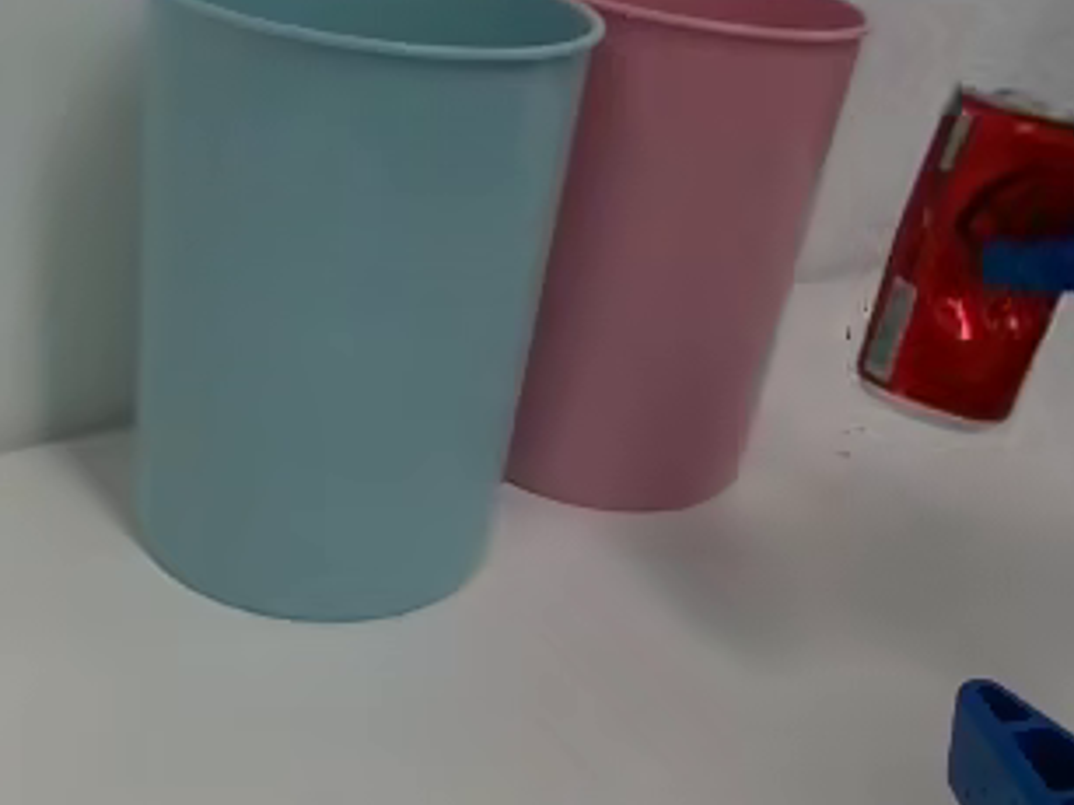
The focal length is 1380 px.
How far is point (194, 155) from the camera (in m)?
0.45
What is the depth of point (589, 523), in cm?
60.0
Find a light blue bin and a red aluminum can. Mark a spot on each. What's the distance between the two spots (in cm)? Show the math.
Light blue bin: at (351, 218), depth ≈ 43.5 cm
Red aluminum can: at (932, 320), depth ≈ 45.2 cm
Offset across the image ≈ 19.3 cm
Depth offset = 45.2 - 43.5 = 1.7 cm
Total distance = √(offset across the image² + depth offset²) = √(19.3² + 1.7²) = 19.4 cm
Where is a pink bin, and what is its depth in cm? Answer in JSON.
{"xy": [701, 141], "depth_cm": 54.4}
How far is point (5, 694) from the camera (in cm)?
43.4
